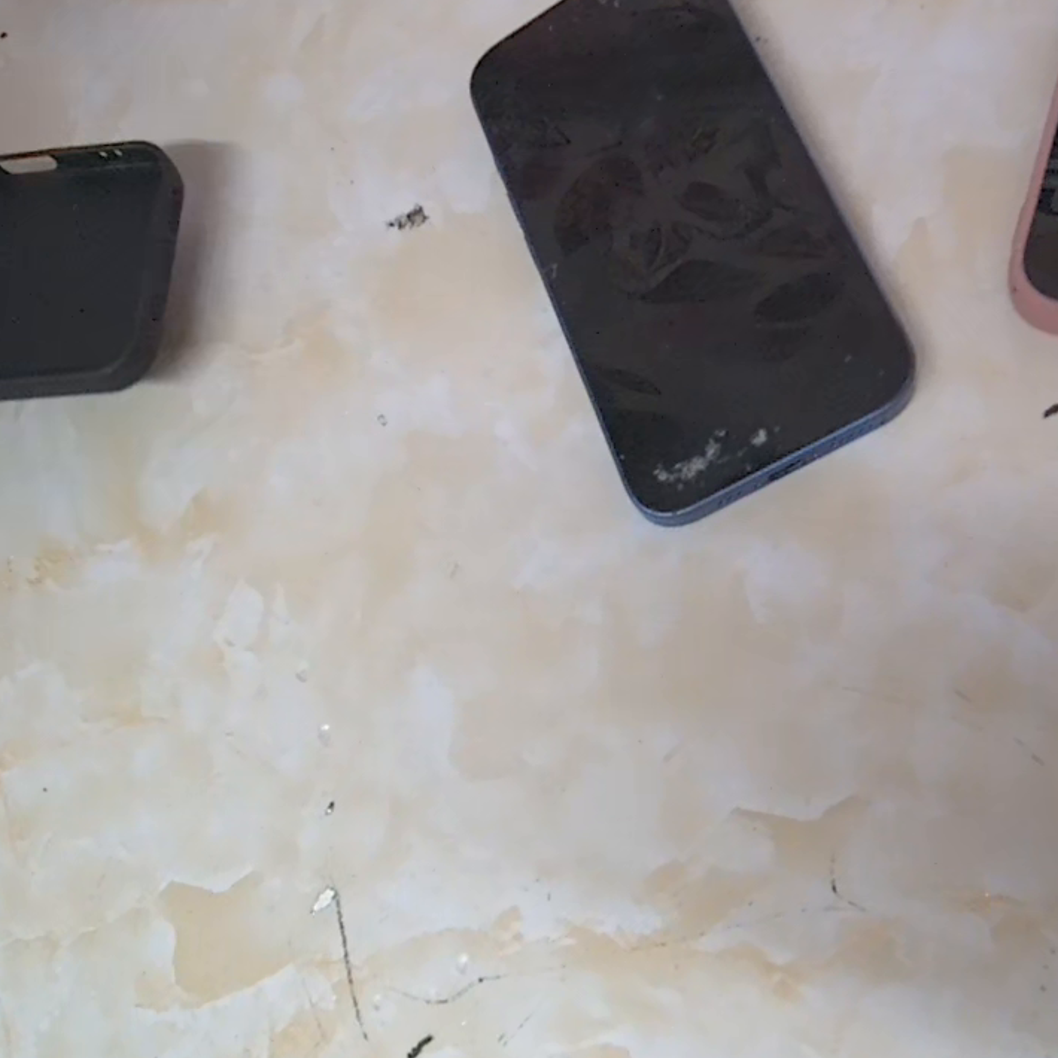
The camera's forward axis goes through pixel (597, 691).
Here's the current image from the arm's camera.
Operator: Please state where the bare phone is relative to the camera as three numbers (x, y, z) in meters, using axes x right, y down, z forward.
Robot: [0.031, -0.101, 0.248]
